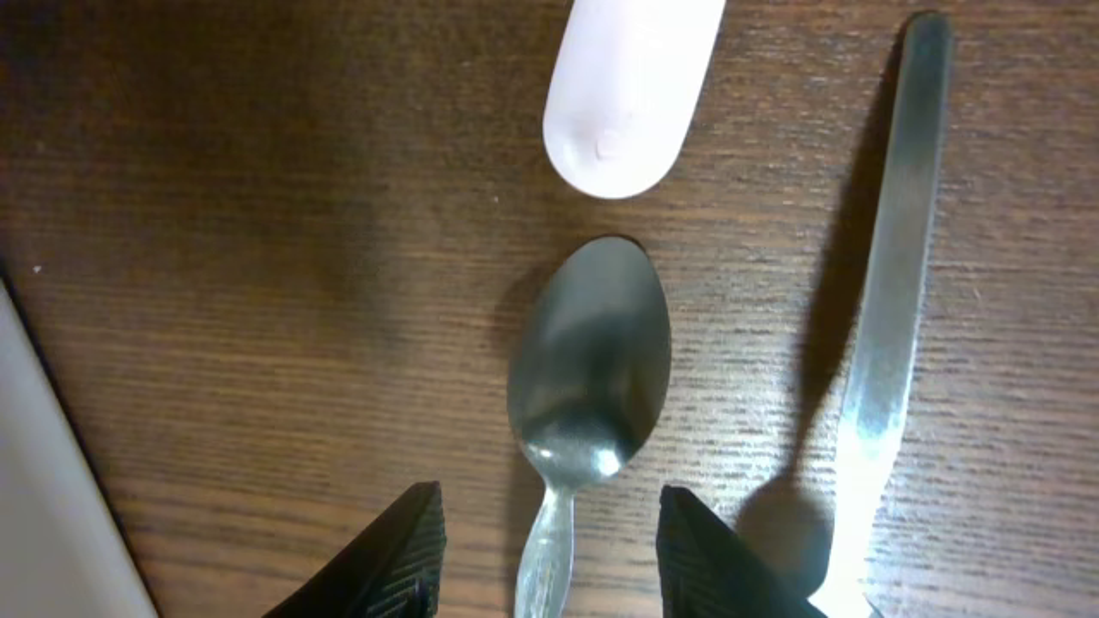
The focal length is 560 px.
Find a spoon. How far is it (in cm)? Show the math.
Location: (593, 359)
Endpoints: (512, 427), (653, 427)
Size in pixels = 653 - 512 = 141 px
Physical size ≈ 2.5 cm
Depth = focal length · physical size / size in pixels = 560 · 2.5 / 141 = 9.9 cm
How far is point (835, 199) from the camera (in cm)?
9.4
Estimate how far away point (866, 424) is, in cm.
9.8
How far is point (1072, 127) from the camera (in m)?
0.09
